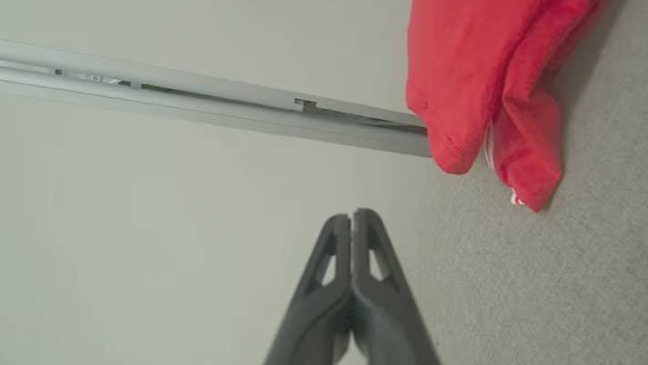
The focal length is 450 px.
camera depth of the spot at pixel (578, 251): 20.5 centimetres.
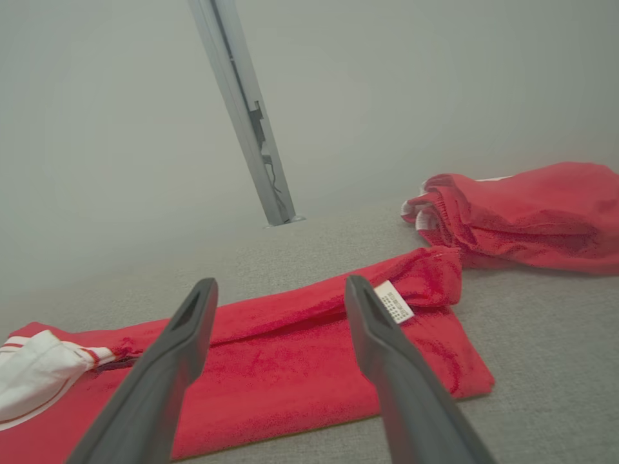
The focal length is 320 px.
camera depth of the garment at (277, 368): 21.9 centimetres.
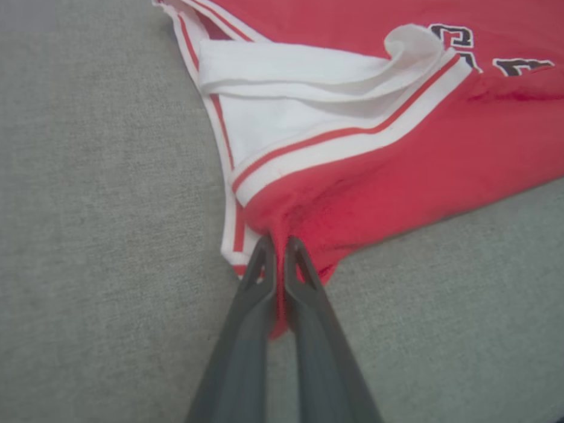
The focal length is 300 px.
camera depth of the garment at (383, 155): 13.9 centimetres.
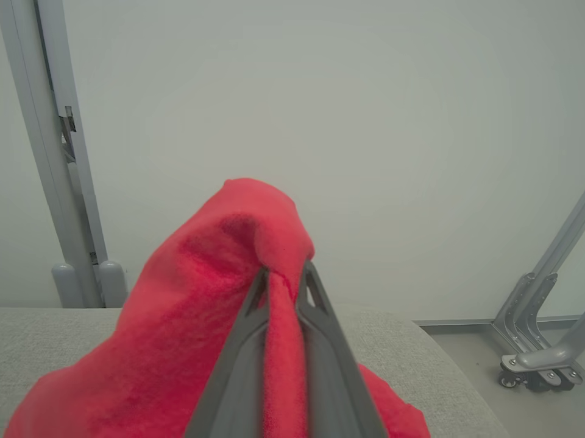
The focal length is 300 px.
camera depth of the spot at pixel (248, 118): 43.2 centimetres.
